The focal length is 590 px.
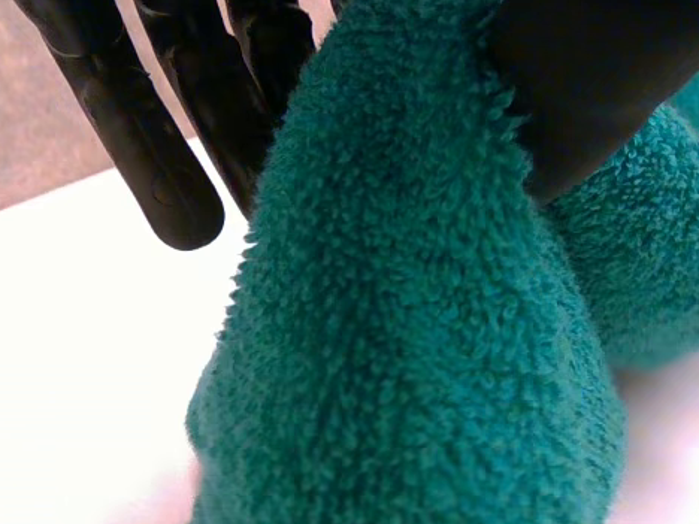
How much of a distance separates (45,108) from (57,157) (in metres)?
0.057

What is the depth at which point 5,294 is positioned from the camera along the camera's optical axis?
0.478 metres

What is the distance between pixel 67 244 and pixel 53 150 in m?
0.173

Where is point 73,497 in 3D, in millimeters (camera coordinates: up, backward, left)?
(-120, -299, 140)

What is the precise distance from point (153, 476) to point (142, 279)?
0.642 feet

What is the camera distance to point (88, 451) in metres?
0.323

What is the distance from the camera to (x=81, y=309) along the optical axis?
0.441 meters

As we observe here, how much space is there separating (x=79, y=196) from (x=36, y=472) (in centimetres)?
39.3

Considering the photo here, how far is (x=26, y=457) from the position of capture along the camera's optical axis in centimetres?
32.6

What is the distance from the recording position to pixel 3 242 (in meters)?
0.569

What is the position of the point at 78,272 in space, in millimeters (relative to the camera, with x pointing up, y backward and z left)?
(-9, -488, 227)

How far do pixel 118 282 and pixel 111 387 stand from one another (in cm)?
12.3

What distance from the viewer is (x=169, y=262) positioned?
1.569ft

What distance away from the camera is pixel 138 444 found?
32.1 cm

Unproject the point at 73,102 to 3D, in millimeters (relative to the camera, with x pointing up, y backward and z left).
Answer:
(179, -643, 309)

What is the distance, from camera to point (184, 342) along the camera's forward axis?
38.8 centimetres

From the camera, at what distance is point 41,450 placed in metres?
0.329
